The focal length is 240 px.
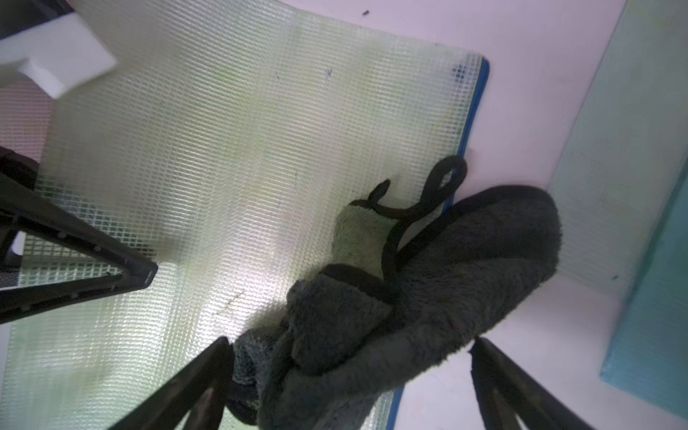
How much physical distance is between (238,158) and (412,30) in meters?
0.144

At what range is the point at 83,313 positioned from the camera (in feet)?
0.559

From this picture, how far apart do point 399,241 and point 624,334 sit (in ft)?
0.510

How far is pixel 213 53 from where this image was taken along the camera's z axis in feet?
0.556

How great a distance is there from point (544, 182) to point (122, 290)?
0.921 feet

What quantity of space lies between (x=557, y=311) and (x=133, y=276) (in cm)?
27.7

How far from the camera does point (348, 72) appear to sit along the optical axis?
165 millimetres

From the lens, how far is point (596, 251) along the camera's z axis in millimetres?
156

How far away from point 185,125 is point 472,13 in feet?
0.688

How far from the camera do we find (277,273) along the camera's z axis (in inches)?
6.56

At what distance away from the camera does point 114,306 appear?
0.558 feet

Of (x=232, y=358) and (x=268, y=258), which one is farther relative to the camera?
(x=268, y=258)

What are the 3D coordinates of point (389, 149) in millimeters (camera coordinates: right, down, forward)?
(32, -41, 163)

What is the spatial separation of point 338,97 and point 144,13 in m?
0.150

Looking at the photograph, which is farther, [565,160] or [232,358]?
[565,160]

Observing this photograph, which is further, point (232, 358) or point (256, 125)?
point (256, 125)

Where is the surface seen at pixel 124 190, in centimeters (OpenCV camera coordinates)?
(-15.5, -1.6, 17.1)

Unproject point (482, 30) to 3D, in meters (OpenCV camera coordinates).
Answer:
(0.093, -0.115, 0.161)

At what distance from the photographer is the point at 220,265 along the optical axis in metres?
0.168

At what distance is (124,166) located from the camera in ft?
0.562

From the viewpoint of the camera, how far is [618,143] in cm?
15.5
